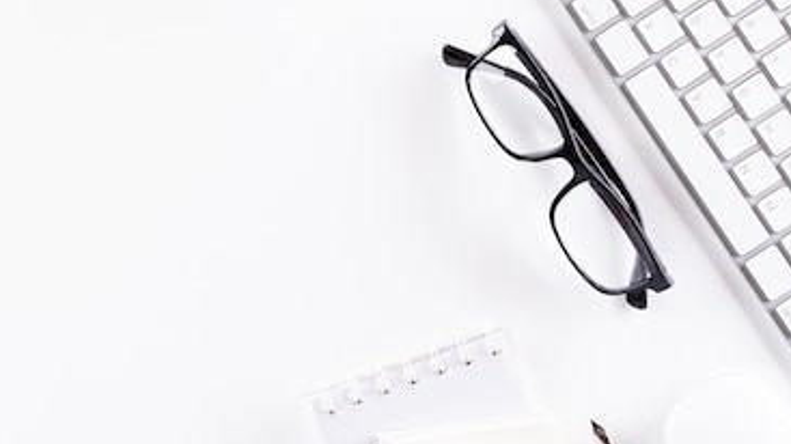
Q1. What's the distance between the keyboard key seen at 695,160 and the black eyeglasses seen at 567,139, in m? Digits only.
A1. 0.054

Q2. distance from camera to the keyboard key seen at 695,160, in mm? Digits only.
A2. 890

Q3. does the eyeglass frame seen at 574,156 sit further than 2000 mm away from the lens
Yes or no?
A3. no

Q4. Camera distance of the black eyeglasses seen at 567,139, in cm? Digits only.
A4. 90.0

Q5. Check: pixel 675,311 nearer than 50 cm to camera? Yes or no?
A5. no

